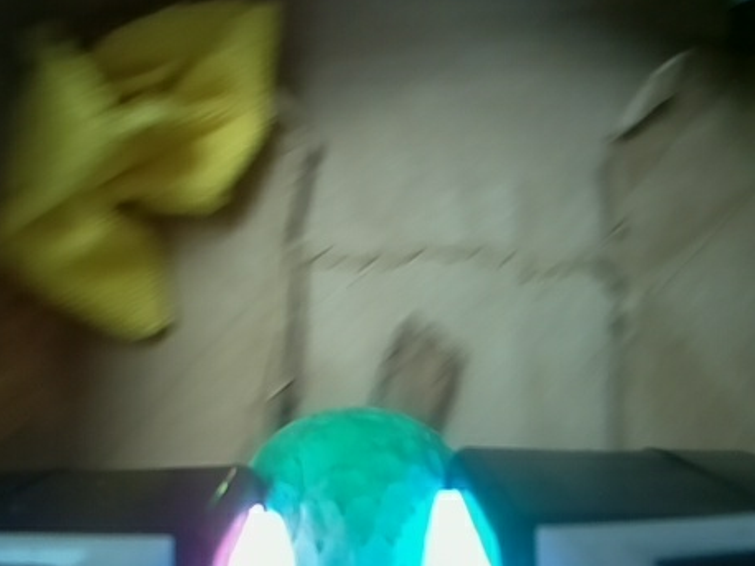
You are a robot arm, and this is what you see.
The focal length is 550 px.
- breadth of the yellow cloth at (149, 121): 6.3 centimeters
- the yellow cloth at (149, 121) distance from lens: 14.2 centimeters
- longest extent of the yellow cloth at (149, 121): 9.8 centimeters
